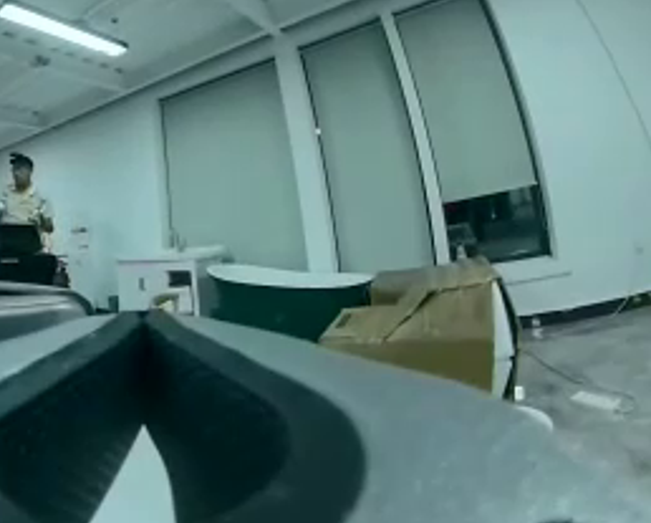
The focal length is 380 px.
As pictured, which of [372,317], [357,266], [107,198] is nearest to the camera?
[372,317]

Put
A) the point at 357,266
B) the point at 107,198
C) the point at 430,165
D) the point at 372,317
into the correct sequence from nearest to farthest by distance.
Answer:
the point at 372,317 → the point at 430,165 → the point at 357,266 → the point at 107,198

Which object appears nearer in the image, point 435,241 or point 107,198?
point 435,241

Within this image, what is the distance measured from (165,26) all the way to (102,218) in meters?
2.55

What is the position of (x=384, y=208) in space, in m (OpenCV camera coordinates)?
(0.490, -0.417, 3.361)

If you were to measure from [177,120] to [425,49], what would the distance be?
2.56 metres

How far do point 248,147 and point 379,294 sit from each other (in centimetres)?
190.2

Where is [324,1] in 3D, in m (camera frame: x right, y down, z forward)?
(0.158, -2.114, 2.865)

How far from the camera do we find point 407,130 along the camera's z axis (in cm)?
319.1

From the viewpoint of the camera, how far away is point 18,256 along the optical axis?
1595 mm

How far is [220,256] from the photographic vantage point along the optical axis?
368.0 centimetres

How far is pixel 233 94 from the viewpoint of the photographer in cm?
353.5

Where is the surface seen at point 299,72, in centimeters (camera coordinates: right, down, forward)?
(-14.2, -167.0, 327.5)

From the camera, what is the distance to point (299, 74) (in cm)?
327.9

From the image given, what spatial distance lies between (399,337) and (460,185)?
5.737 ft

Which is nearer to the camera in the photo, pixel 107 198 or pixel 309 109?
pixel 309 109

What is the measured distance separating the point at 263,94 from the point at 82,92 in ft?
8.11

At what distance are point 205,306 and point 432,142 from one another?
7.486 ft

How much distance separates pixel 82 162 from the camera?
13.637ft

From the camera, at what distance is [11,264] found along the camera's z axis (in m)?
1.55

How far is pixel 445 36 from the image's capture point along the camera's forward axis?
297.3 centimetres

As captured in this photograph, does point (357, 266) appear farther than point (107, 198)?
No

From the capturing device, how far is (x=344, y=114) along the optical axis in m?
3.34
